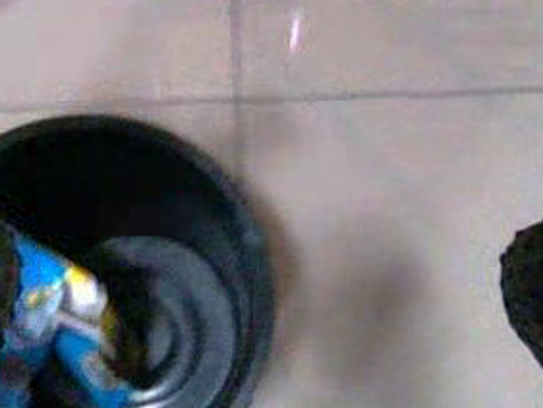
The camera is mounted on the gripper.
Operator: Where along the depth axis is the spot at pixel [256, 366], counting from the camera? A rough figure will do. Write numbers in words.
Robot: Four hundred seventy-seven millimetres.
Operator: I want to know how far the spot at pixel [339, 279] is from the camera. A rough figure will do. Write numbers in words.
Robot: Seven hundred eleven millimetres.
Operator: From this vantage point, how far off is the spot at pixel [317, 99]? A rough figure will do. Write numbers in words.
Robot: Seven hundred fifty-two millimetres.
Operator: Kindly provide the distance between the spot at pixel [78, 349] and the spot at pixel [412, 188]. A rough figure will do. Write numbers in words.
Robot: Three hundred forty-one millimetres.
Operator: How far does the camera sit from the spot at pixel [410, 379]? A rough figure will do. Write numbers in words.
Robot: Six hundred ninety millimetres.
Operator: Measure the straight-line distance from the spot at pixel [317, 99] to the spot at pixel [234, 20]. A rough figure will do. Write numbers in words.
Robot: One hundred eighteen millimetres.
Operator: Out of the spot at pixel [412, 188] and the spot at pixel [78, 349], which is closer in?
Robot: The spot at pixel [78, 349].
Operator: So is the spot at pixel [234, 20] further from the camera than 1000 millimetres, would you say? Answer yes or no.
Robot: No.
